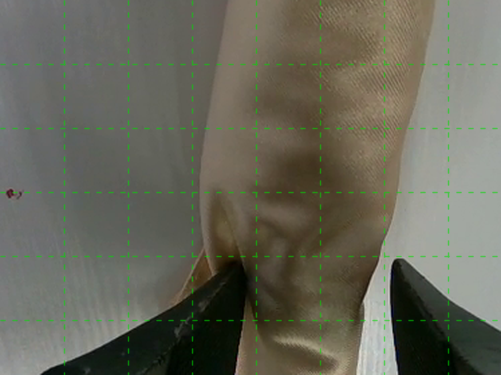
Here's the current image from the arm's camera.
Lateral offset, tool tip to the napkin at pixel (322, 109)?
3 millimeters right.

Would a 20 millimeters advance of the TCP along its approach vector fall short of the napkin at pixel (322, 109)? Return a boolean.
False

